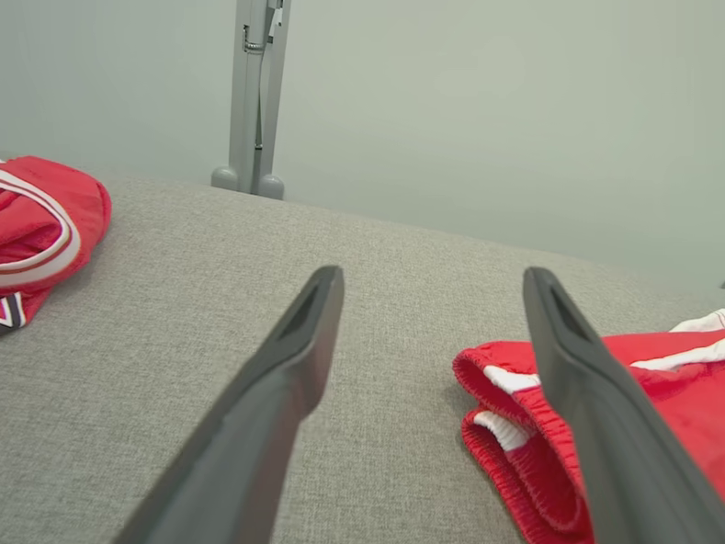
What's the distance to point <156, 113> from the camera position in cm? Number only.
63.3
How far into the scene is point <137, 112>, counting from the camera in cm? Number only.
63.2
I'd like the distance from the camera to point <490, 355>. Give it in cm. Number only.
22.1
